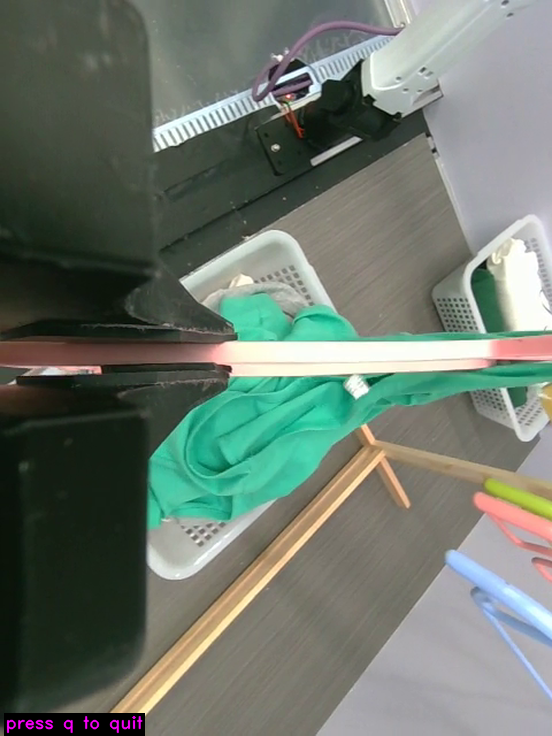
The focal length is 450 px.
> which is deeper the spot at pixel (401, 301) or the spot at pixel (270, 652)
I'd go with the spot at pixel (401, 301).
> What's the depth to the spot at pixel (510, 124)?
Its depth is about 75.6cm.
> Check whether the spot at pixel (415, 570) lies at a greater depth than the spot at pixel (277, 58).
yes
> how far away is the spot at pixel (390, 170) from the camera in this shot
Its depth is about 75.6cm.
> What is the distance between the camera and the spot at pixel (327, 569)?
That's 71.1cm.
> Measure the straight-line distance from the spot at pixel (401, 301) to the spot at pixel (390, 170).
Just about 22.1cm.
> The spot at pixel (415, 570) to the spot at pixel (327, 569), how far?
Close to 20.8cm.
